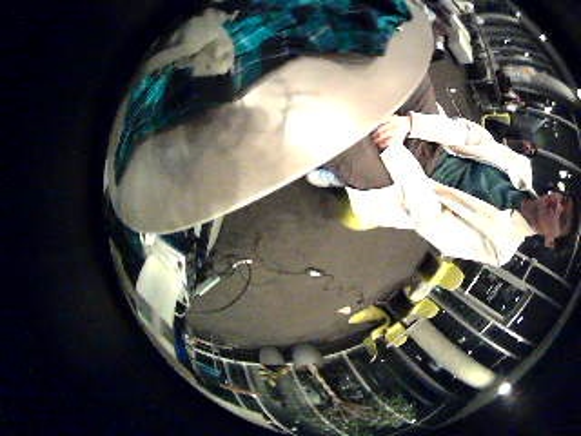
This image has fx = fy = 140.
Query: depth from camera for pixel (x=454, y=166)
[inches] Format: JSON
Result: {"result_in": 16.3}
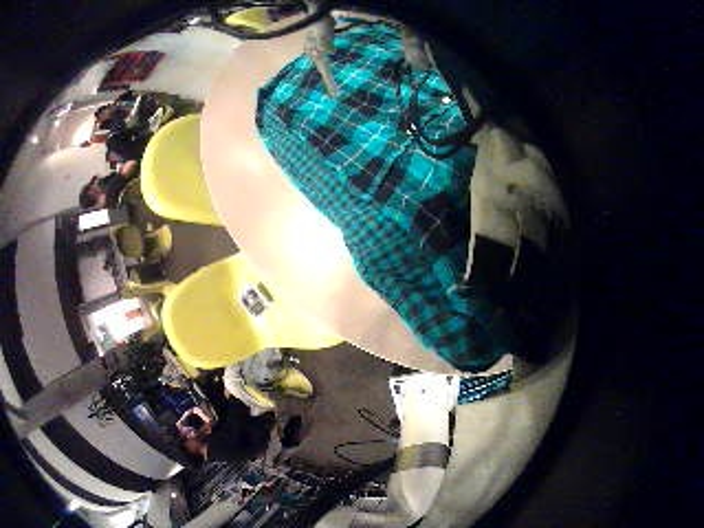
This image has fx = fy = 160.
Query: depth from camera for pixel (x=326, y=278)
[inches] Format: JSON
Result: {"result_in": 8.6}
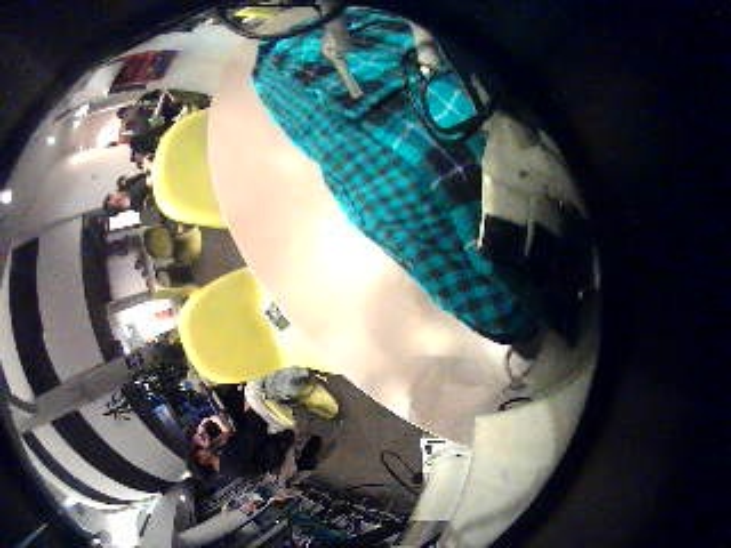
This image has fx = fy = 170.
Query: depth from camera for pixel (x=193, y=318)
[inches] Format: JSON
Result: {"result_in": 24.0}
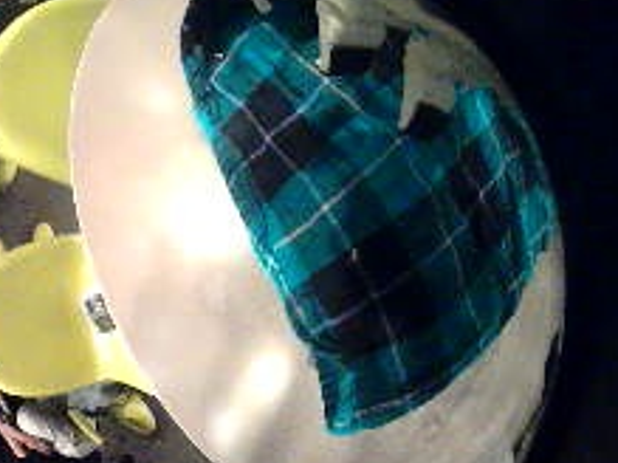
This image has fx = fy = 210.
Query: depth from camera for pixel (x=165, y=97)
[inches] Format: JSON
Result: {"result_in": 4.2}
